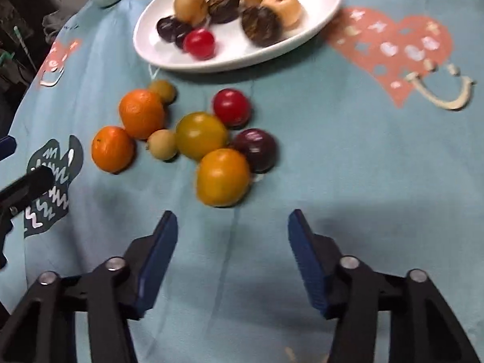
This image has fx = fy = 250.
[request] After mirroring the image left-to-right, would the orange-yellow fruit at pixel (112, 146) sit to the left or right of the red cherry tomato at pixel (231, 105)?
[reply] right
[request] Filling the blank in 'the orange-yellow fruit at pixel (112, 146) is to the ___ of the red cherry tomato at pixel (231, 105)', which word makes it true, left or right?
[reply] left
